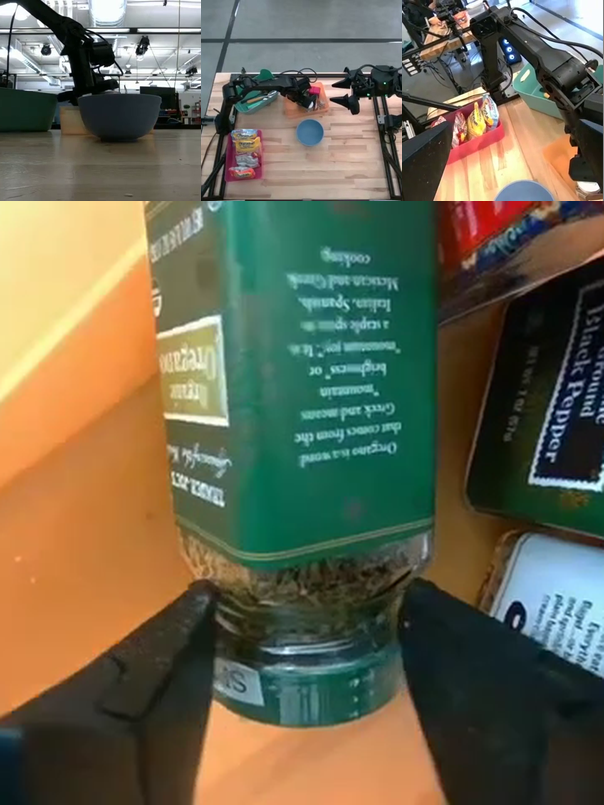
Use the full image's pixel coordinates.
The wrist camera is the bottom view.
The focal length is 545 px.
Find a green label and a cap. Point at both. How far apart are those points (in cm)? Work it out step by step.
Green label: at (287, 401), depth ≈ 8.0 cm
Cap: at (311, 692), depth ≈ 9.5 cm
Difference in the image plane ≈ 4.8 cm
Depth difference = 9.5 - 8.0 = 1.5 cm
Total distance = √(difference in the image plane² + depth difference²) = √(4.8² + 1.5²) = 5.0 cm
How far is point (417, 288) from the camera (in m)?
0.084
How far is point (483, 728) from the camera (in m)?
0.073
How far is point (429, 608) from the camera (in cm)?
9.1
